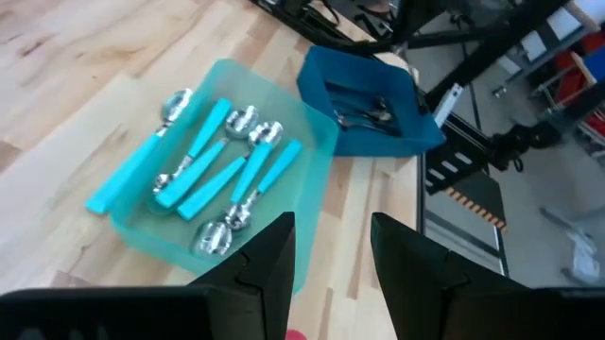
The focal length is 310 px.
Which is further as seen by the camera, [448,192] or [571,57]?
[571,57]

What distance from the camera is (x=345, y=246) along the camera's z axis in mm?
427

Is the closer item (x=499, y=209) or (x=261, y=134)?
(x=261, y=134)

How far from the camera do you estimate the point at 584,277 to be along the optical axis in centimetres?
259.3

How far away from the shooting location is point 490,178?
2.527 m

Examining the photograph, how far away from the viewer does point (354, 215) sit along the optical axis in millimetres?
464

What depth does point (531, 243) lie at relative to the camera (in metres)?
2.456

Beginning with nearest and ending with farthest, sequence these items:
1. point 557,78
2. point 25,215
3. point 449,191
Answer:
point 25,215, point 449,191, point 557,78

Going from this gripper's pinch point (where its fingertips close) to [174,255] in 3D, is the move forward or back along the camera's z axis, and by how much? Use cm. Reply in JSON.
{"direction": "forward", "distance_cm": 17.3}

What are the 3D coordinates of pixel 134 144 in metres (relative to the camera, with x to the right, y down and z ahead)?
(-0.197, -0.032, 0.350)

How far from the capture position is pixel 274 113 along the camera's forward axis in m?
0.447

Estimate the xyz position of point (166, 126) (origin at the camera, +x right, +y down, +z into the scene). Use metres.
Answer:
(-0.172, -0.058, 0.379)

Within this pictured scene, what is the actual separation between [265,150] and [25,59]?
0.285 m

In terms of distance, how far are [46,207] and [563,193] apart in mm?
4256

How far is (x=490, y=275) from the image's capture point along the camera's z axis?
2.47 inches

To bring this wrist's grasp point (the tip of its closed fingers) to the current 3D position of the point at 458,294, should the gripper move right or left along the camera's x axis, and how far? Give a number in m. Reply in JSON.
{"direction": "right", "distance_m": 0.018}

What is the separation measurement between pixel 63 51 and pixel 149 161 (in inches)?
7.61

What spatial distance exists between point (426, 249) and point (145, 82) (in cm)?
42.3

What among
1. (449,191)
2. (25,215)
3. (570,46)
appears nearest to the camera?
(25,215)

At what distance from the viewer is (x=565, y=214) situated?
3022 mm

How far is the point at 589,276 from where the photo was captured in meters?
2.638

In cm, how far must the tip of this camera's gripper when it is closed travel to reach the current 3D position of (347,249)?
33.1

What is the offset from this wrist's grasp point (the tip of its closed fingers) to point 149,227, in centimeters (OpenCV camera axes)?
(-17.1, 3.7, 20.5)

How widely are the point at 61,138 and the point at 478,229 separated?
241.3 centimetres

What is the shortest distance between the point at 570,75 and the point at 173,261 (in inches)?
198.79

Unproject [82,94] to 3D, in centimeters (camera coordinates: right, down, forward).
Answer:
(-25.6, -9.0, 34.8)

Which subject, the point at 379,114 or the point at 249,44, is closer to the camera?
the point at 249,44
